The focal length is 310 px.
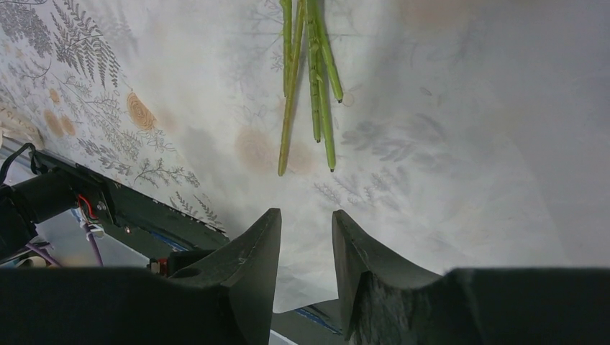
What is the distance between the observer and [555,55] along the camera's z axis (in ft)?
0.463

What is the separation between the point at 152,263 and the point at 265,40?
207 mm

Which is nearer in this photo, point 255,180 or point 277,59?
point 277,59

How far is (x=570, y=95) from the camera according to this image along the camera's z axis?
5.69 inches

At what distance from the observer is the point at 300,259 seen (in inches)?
11.53

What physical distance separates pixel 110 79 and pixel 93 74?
1.21 inches

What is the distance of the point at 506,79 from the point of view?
154 millimetres

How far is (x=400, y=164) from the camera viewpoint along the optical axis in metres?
0.202

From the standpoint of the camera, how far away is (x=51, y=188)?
441 millimetres

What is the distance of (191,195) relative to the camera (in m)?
0.337

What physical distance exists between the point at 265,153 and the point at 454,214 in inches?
5.84

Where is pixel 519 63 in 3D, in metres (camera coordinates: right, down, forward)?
(0.103, -0.055, 0.149)

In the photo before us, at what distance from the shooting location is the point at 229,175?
291 millimetres

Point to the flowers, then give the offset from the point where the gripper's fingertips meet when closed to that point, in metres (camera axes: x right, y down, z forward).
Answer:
(316,87), offset (0.007, -0.076, 0.054)

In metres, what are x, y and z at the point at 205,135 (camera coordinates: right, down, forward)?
(-0.094, -0.037, 0.284)

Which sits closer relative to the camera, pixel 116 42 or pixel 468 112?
pixel 468 112

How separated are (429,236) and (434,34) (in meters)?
0.129

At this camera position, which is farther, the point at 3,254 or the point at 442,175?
the point at 3,254
